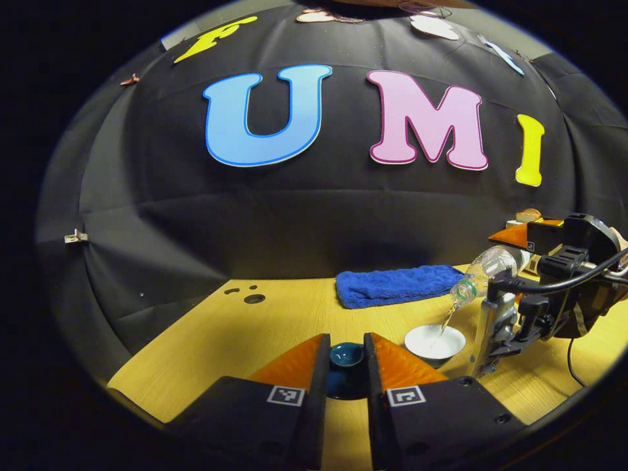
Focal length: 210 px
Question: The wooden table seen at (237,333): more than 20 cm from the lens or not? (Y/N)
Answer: Y

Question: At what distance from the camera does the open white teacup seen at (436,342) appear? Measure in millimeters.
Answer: Depth: 199 mm.

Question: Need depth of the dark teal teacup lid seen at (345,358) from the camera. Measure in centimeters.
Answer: Estimated at 11 cm.

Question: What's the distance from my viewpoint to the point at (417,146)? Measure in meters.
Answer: It's 0.40 m away.

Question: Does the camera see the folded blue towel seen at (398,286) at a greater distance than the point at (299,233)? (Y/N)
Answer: N

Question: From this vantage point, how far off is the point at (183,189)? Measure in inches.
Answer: The camera is 18 in from the point at (183,189).

